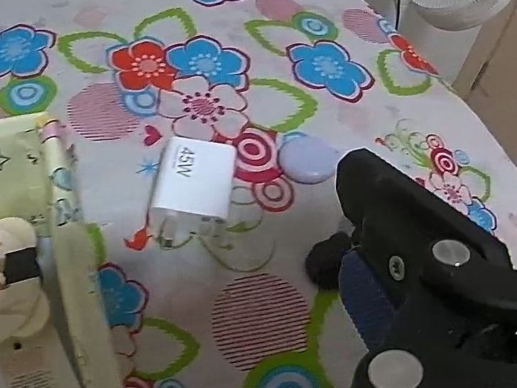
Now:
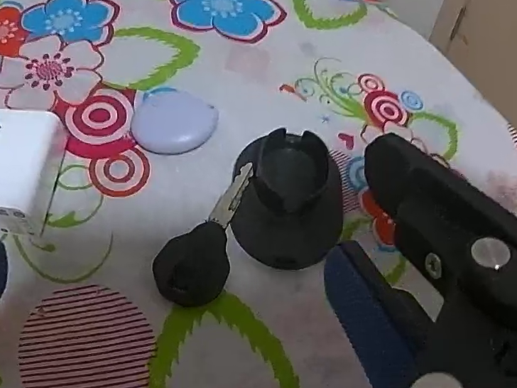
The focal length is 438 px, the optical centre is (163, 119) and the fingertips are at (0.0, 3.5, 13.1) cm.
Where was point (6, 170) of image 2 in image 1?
[205, 187]
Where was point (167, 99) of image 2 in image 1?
[302, 142]
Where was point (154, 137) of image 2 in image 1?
[296, 170]
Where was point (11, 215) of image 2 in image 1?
[211, 222]
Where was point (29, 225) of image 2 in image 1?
[216, 229]
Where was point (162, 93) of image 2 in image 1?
[296, 136]
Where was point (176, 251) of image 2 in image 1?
[321, 252]
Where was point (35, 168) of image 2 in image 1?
[228, 188]
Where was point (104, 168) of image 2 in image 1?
[262, 190]
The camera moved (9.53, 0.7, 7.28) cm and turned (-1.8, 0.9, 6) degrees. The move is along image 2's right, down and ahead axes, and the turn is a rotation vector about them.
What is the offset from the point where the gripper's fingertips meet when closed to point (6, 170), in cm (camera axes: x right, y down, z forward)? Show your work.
In image 1: (205, 187)
Lens distortion: small
Without the rotation = (205, 187) rotated by (1.8, -0.9, -6) degrees = (204, 169)
Shift in x = 204 − 6 = 198 px
Pixels from centre = 204 − 163 = 41 px
Depth = (focal length × move right − pixels from centre × move ahead) ÷ shift = (438 × 9.53 − 41 × 7.28) ÷ 198 = (4174.14 − 298.48) ÷ 198 = 3875.66 ÷ 198 = 19.6 cm
Right of the camera ≈ -7.4 cm
Down from the camera ≈ 2.4 cm
Offset = (right, down, depth) − fingertips = (-7.4, 2.4, 19.6) − (0.0, 3.5, 13.1) = (-7.4, -1.1, 6.5) cm
Between the fingers? no
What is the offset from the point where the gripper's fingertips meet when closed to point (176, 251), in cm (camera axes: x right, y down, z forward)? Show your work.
In image 1: (321, 252)
Lens distortion: too large to triangulate
Depth ≈ 18.0 cm
Right of the camera ≈ 0.6 cm
Down from the camera ≈ 5.6 cm
Offset = (right, down, depth) − fingertips = (0.6, 5.6, 18.0) − (0.0, 3.5, 13.1) = (0.6, 2.1, 4.9) cm
Between the fingers? no
